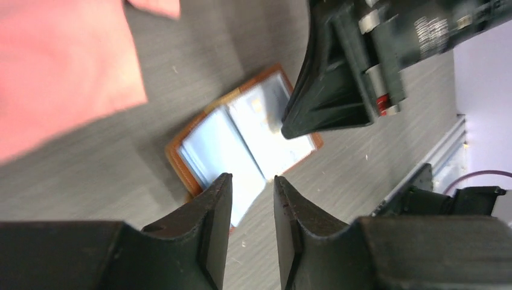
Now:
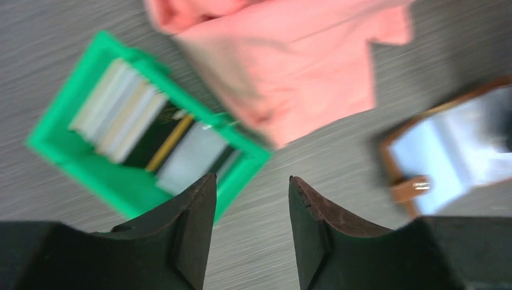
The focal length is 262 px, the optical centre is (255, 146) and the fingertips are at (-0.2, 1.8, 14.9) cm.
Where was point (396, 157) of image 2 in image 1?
[188, 161]
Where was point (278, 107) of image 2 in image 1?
out of view
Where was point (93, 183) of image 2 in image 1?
out of view
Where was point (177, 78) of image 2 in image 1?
out of view
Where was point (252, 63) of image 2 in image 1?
out of view
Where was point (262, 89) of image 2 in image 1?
out of view
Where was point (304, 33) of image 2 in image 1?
out of view
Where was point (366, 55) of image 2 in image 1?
[125, 22]
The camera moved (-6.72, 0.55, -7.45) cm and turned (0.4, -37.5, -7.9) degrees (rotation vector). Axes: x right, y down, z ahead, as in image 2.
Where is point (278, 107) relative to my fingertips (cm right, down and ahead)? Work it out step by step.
Match in image 1: out of view, so can't triangulate
Depth ≈ 26.4 cm
Right of the camera = (x - centre x) * depth / focal length = (278 - 255) * 26.4 / 262 = 2.3 cm
Down from the camera = (y - centre y) * depth / focal length = (107 - 146) * 26.4 / 262 = -3.9 cm
From the fingertips = (right, down, depth) - fingertips = (2.3, -3.9, 26.4) - (-0.2, 1.8, 14.9) = (2.5, -5.7, 11.5) cm
If I closed now, would that point be between the fingertips? no
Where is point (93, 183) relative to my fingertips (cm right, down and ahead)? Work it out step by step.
Match in image 1: out of view, so can't triangulate
Depth ≈ 23.1 cm
Right of the camera = (x - centre x) * depth / focal length = (93 - 255) * 23.1 / 262 = -14.3 cm
Down from the camera = (y - centre y) * depth / focal length = (183 - 146) * 23.1 / 262 = 3.3 cm
From the fingertips = (right, down, depth) - fingertips = (-14.3, 3.3, 23.1) - (-0.2, 1.8, 14.9) = (-14.1, 1.5, 8.2) cm
If I closed now, would that point be between the fingertips? no
